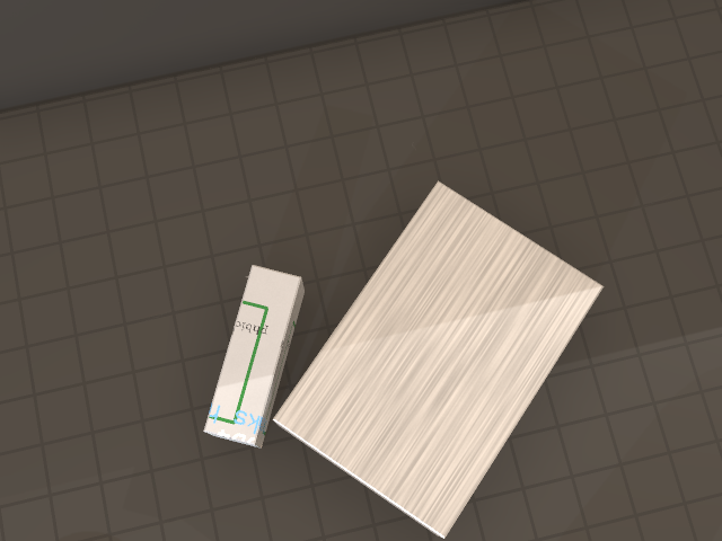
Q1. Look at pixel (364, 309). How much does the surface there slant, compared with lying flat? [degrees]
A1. 0°

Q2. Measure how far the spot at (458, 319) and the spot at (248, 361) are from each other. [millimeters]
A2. 105 millimeters

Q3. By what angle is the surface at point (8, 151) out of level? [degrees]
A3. 0°

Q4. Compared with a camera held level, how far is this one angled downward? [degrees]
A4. 76°

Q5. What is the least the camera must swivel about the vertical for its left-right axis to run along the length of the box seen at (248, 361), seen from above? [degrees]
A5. 76°

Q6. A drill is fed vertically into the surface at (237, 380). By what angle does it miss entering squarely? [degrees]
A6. 0°

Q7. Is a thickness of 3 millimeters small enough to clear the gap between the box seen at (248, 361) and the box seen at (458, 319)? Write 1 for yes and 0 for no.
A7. 1

